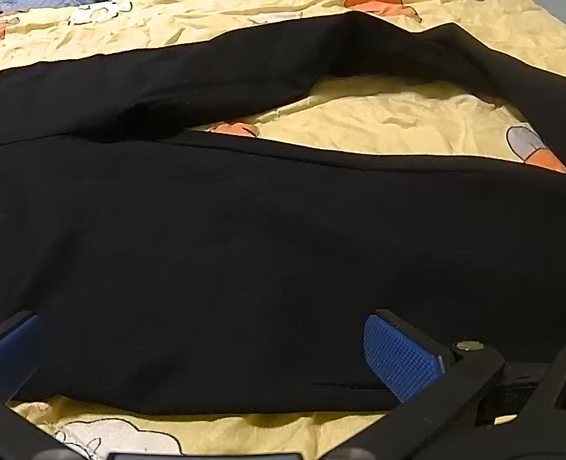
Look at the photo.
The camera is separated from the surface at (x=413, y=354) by 10.1 centimeters.
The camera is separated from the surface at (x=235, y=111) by 37.1 centimeters.
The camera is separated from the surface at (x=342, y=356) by 20.4 centimeters.
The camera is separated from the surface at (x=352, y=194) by 28.7 centimeters.
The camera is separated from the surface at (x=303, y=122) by 36.2 centimeters.
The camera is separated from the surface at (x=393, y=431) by 6.8 centimeters.
